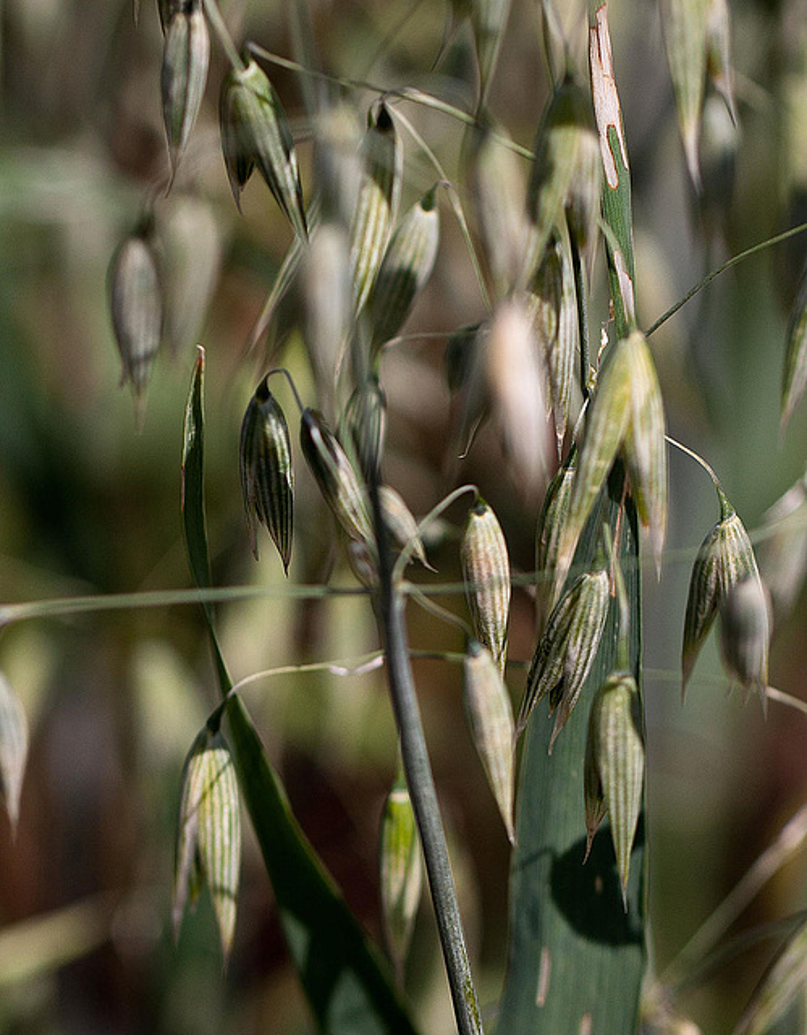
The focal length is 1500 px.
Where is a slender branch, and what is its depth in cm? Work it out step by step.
Pixel: (422, 785)
Edges: (374, 479), (471, 1032)
Size in pixels = √((471 - 374)² + (1032 - 479)²) = 561 px
True size ≈ 5.4 cm
Distance = focal length × true size / size in pixels = 1500 × 5.4 / 561 = 14.4 cm
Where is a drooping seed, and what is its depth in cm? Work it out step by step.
Pixel: (209, 835)
Edges: (209, 730), (225, 959)
Size in pixels = √((225 - 209)² + (959 - 730)²) = 230 px
True size ≈ 2.6 cm
Distance = focal length × true size / size in pixels = 1500 × 2.6 / 230 = 17.0 cm
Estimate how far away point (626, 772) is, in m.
0.151
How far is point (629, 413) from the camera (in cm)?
14.2
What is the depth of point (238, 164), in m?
0.158
